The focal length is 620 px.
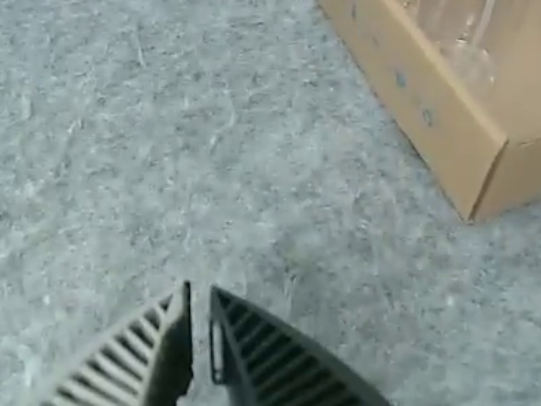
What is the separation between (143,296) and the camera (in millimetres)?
212

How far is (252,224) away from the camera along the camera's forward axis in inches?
8.79

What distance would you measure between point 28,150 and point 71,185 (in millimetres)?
27

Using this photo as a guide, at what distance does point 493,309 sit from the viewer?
0.205 meters

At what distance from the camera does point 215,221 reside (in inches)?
8.85

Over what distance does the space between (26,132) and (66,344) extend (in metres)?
0.093

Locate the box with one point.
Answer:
(423, 113)

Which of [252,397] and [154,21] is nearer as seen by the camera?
[252,397]

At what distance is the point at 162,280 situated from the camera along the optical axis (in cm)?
21.5

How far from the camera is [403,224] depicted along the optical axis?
221mm

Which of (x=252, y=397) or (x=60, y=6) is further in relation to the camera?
(x=60, y=6)

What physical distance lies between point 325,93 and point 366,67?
2.0 cm

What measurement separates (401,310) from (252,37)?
13.4 centimetres

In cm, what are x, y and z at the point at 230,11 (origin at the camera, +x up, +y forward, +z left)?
(8.6, 27.7, 1.8)

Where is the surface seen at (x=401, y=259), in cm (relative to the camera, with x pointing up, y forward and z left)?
(-2.0, 21.4, -4.5)

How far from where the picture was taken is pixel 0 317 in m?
0.212

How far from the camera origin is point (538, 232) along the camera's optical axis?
8.55 inches

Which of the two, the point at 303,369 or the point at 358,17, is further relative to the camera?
the point at 358,17
